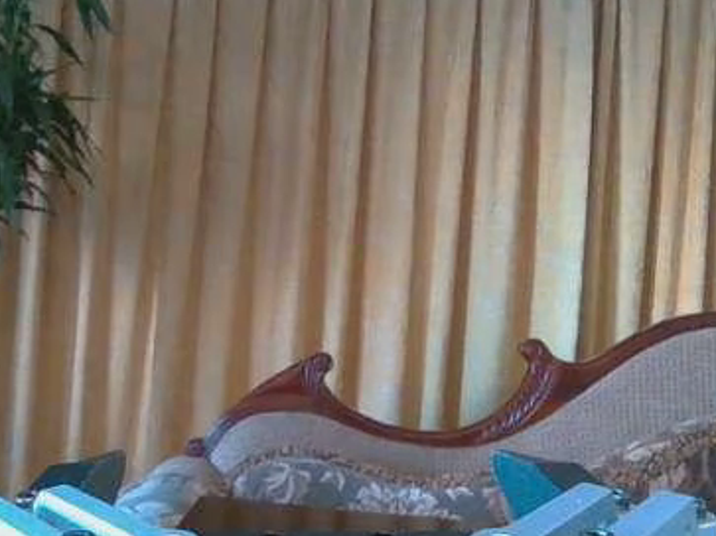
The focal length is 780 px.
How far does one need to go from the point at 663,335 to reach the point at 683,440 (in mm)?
353

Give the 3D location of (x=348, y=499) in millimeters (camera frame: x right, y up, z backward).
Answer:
(-25, -534, -1780)

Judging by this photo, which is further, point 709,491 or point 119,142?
point 119,142

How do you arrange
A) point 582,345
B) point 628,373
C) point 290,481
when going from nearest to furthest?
point 290,481 → point 628,373 → point 582,345

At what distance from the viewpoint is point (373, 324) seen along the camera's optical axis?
2609 millimetres

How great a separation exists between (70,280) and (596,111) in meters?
1.858

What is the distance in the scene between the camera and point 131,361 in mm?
2588

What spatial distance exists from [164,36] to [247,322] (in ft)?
3.368

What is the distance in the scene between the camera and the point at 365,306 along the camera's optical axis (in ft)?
8.583

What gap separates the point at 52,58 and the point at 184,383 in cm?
122.2

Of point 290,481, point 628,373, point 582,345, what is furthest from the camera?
point 582,345

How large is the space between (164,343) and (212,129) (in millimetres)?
753

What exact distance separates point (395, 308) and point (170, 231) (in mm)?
804

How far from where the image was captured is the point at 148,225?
102.60 inches

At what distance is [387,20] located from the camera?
2655mm

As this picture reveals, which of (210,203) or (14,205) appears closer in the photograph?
(14,205)

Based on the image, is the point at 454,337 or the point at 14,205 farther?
the point at 454,337

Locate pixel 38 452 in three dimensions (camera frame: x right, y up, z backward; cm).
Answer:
(-109.2, -63.2, -253.2)

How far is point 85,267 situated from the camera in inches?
102.06

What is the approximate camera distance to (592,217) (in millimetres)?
2639

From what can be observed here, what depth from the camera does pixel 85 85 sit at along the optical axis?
2617mm

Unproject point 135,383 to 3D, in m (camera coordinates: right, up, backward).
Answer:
(-0.765, -0.396, -2.587)

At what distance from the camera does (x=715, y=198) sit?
2.693 meters
